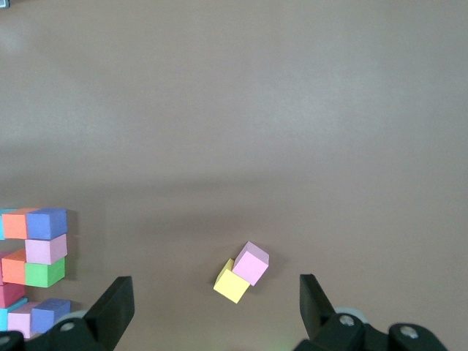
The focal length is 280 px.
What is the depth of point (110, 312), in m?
0.122
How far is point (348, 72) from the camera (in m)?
0.601
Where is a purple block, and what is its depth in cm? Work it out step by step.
Location: (41, 251)
Endpoints: (45, 239), (48, 264)
Span in the image = sqrt((48 - 45)^2 + (264 - 239)^2) = 25 px
Physical span: about 6.1 cm
Distance = focal length * physical span / span in the image = 280 * 6.1 / 25 = 68.3 cm
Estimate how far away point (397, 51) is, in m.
0.585
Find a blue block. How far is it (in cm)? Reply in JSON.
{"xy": [46, 223], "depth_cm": 65.8}
